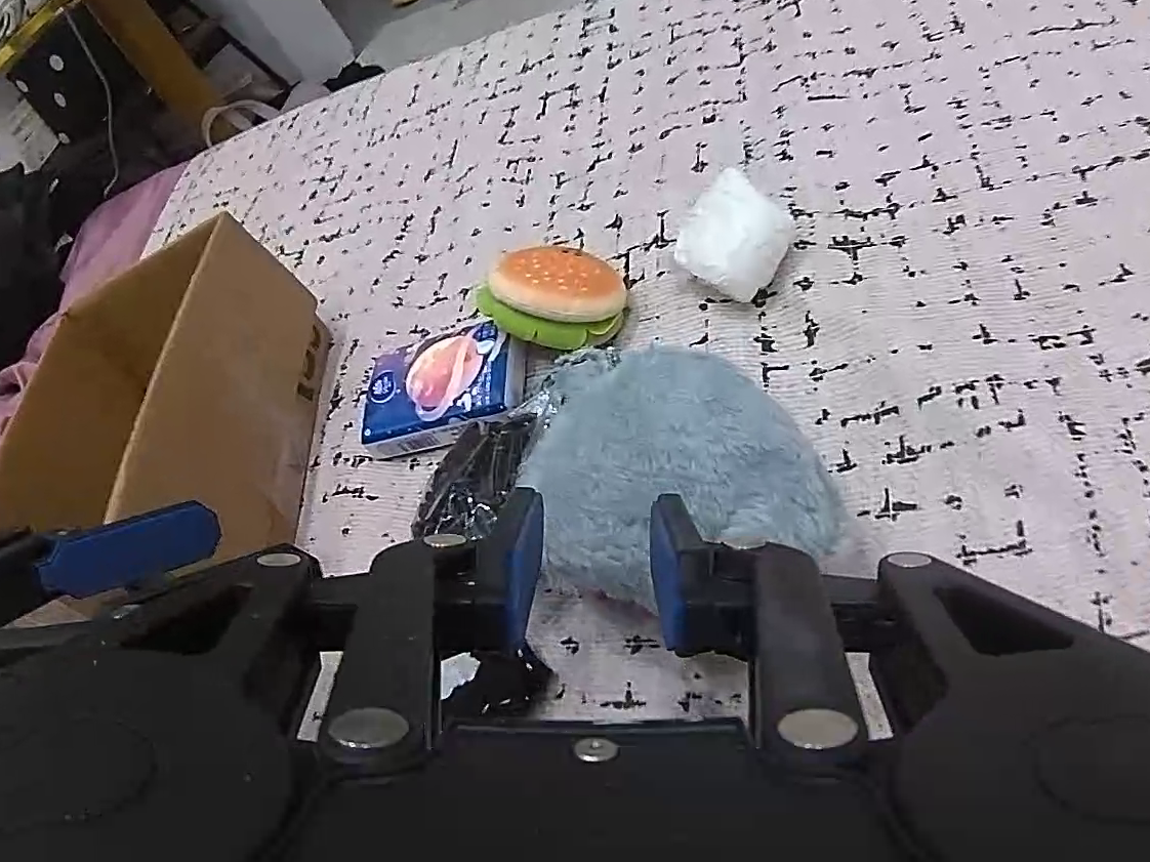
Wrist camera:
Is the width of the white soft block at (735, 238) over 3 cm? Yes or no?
yes
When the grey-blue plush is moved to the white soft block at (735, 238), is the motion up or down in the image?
up
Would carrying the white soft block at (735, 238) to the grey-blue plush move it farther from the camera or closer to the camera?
closer
